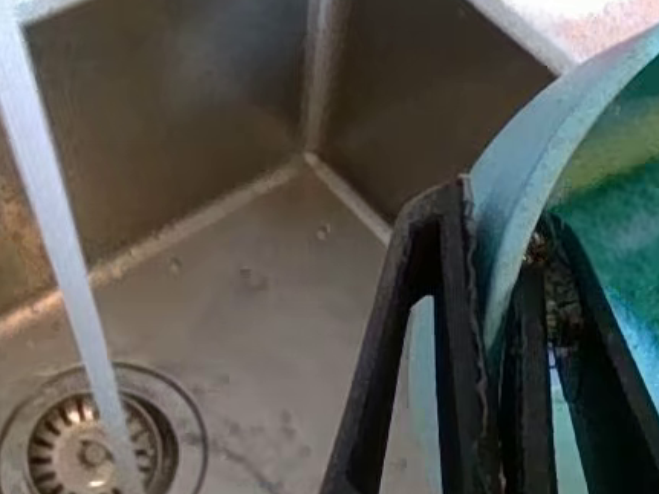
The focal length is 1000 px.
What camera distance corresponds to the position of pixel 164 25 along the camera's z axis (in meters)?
0.545

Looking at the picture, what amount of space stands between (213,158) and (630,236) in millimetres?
504

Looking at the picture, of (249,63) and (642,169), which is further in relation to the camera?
(249,63)

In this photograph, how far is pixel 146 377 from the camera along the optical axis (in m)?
0.615

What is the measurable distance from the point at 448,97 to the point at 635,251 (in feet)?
1.342

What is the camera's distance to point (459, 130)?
0.573 meters

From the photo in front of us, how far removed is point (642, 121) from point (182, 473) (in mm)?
472

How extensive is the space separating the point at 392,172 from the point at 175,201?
0.141 metres

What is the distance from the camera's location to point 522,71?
512 millimetres

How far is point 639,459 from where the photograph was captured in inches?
3.56

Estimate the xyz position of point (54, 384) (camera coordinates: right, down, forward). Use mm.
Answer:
(-162, 82, 607)

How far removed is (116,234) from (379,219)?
6.85 inches

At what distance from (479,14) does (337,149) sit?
7.50 inches

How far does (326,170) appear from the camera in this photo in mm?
707

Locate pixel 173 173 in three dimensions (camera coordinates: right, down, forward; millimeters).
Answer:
(-95, -45, 635)

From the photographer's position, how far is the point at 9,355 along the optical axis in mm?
613

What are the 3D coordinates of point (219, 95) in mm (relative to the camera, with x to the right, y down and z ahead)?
(-64, -90, 612)

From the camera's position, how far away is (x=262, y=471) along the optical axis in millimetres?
588

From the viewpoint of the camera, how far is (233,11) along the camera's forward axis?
571 mm
